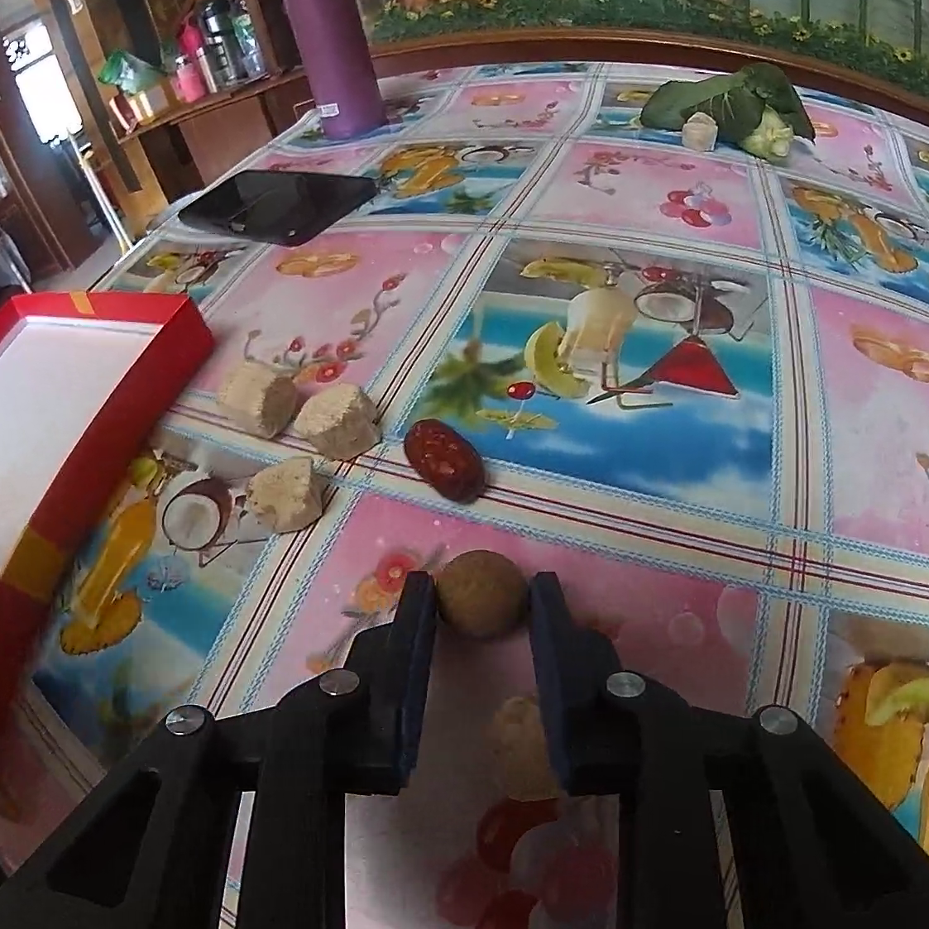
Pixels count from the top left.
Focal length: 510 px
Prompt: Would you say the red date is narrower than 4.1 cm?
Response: yes

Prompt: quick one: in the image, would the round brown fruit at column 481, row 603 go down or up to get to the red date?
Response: up

